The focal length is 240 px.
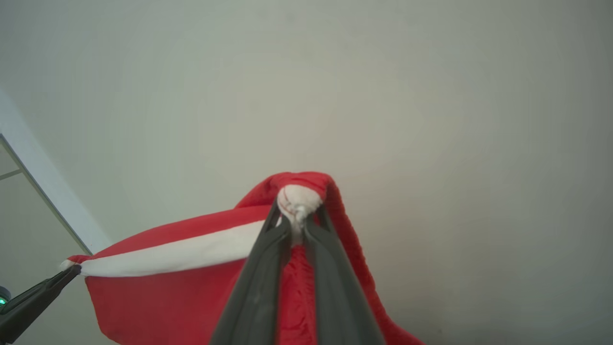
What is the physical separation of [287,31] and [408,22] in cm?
18.6

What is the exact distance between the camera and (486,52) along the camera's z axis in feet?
0.623

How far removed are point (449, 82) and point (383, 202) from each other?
0.459ft

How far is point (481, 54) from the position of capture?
19.2 centimetres

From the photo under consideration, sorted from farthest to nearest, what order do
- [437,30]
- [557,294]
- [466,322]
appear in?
[466,322], [557,294], [437,30]

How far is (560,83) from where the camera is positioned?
0.179 m

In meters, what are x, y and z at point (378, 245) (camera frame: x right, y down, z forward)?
(0.095, 0.072, 0.313)

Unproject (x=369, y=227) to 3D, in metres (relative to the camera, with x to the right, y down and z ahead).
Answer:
(0.082, 0.048, 0.306)

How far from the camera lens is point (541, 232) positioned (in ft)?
0.755

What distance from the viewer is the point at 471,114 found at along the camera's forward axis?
213mm

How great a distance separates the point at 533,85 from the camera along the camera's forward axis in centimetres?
18.6

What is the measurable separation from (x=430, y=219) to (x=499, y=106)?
0.131 metres

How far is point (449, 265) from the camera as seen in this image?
0.286 m

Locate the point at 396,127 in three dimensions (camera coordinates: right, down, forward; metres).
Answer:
(0.093, -0.066, 0.243)

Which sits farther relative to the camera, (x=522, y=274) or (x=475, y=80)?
(x=522, y=274)

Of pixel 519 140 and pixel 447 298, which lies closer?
pixel 519 140

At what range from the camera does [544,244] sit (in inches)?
9.21

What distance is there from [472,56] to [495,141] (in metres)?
0.079

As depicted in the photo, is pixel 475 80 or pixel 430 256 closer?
pixel 475 80

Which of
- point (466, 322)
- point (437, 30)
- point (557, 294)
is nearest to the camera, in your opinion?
point (437, 30)

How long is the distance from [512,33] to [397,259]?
259 mm

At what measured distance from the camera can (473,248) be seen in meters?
0.265

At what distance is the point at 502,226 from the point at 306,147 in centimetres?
23.4
